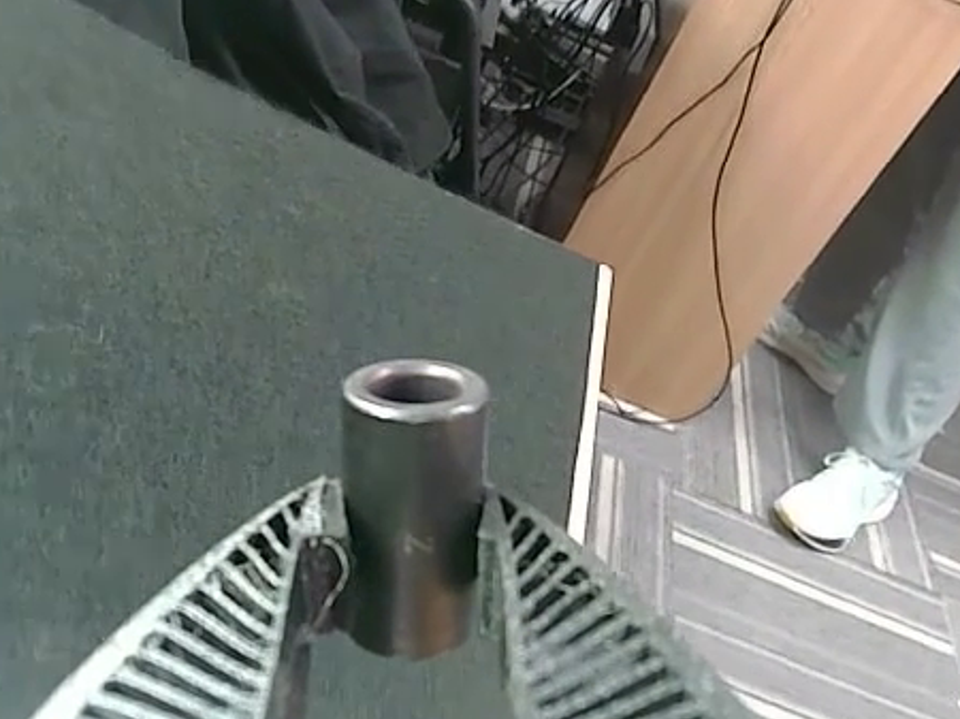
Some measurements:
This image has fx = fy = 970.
how long the upright black sleeve in real life
Answer:
0.040 m
Tell me how wide the upright black sleeve is.
Answer:
0.018 m
